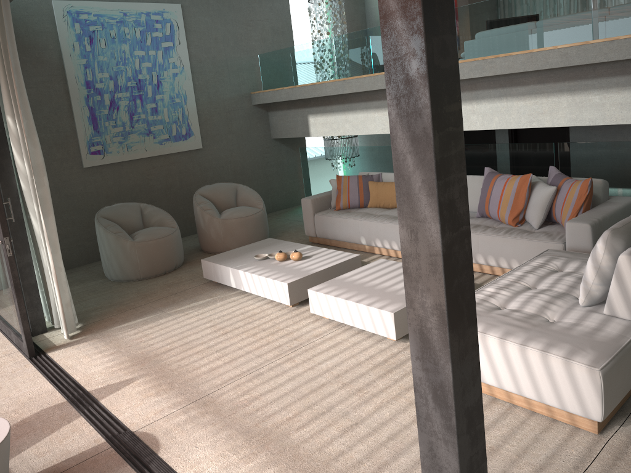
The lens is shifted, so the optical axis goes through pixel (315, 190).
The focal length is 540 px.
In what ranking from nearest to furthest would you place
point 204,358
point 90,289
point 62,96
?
point 204,358
point 90,289
point 62,96

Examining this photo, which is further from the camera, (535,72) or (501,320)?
(535,72)

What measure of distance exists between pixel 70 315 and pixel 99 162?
2853 mm

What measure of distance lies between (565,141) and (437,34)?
669 centimetres

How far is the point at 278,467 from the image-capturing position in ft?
8.73

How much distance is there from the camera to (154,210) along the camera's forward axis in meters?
6.64

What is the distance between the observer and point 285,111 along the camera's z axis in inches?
334

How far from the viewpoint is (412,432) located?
282 centimetres

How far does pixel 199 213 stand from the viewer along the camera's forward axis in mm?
6780

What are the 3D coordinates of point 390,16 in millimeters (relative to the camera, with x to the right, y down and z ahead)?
(169, -393, 1226)

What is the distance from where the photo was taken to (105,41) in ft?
23.0

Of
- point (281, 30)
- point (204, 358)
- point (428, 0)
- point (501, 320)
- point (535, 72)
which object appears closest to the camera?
point (428, 0)

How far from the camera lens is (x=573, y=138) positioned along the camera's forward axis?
6.94 metres

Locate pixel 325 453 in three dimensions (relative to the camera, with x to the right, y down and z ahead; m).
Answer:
(0.05, 1.32, 2.73)

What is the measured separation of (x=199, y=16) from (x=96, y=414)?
19.7 ft

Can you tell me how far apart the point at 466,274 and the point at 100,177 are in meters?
6.57

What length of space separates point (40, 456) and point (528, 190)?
4212 mm

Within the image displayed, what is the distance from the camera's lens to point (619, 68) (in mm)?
4873

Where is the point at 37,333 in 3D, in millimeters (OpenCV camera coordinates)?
(-2429, 1249, 4765)

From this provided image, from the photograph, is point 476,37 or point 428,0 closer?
point 428,0

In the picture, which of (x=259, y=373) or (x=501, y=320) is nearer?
(x=501, y=320)

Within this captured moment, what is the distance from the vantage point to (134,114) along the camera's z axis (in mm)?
7300

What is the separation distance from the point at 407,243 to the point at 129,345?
11.9ft
